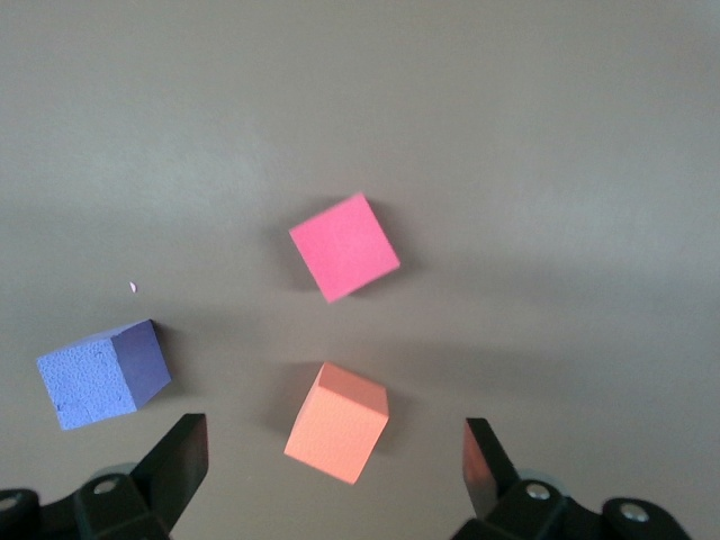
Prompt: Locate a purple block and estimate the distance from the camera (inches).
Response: [104, 374], 12.6 inches

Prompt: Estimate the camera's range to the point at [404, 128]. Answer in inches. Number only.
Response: 14.1

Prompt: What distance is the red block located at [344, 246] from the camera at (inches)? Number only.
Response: 12.2

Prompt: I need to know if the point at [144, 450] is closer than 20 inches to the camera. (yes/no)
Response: Yes

